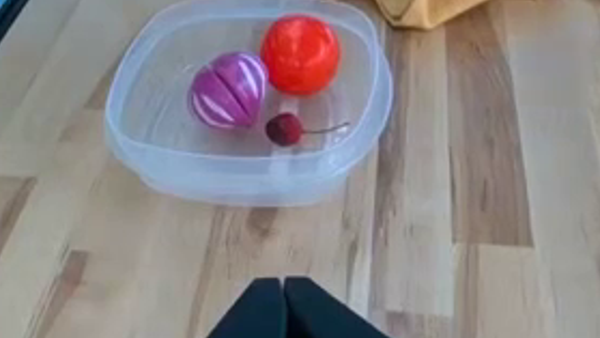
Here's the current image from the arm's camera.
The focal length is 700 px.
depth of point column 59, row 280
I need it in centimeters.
39.6 cm
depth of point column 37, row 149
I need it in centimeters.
47.5 cm
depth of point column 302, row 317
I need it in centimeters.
8.9 cm
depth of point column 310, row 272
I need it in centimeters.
39.9 cm
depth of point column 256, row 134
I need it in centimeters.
47.7 cm
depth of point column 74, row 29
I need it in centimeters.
58.1 cm
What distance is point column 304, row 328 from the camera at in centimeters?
8.6 cm
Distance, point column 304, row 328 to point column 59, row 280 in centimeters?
34.5 cm
